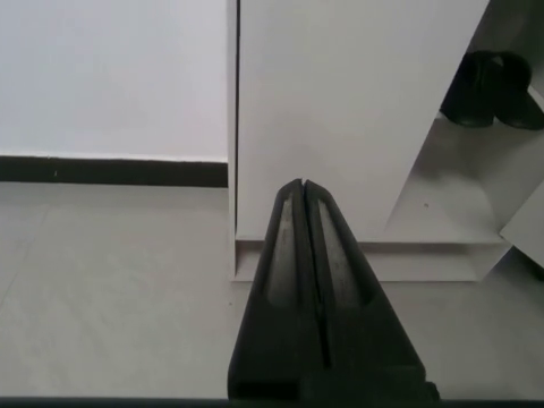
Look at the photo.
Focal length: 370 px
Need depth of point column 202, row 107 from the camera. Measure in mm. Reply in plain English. Approximately 587 mm.
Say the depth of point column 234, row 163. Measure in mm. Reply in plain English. The depth is 396 mm.
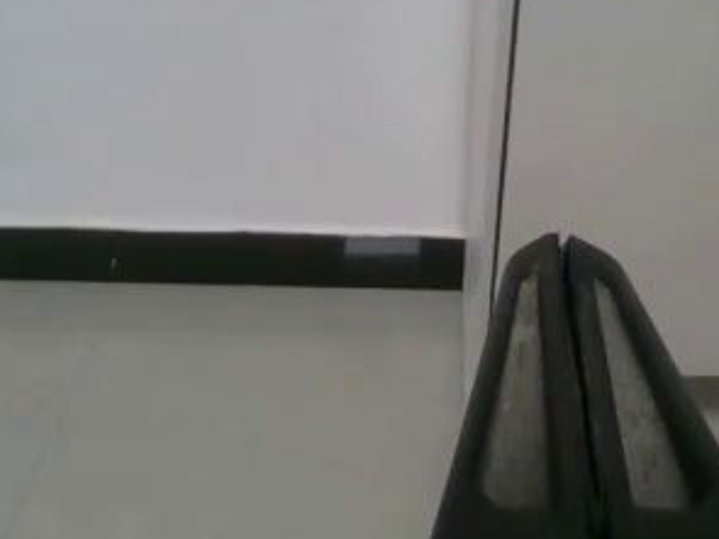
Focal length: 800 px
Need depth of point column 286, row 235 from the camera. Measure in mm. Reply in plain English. Approximately 726 mm.
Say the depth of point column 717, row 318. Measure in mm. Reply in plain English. The depth is 493 mm.
